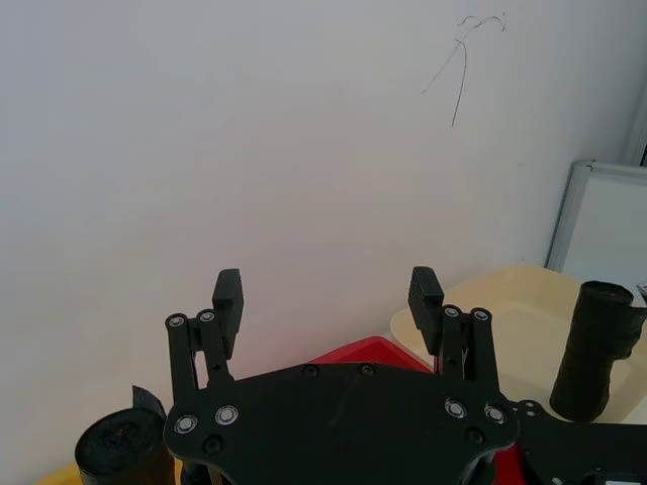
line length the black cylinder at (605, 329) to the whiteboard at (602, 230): 53.7 centimeters
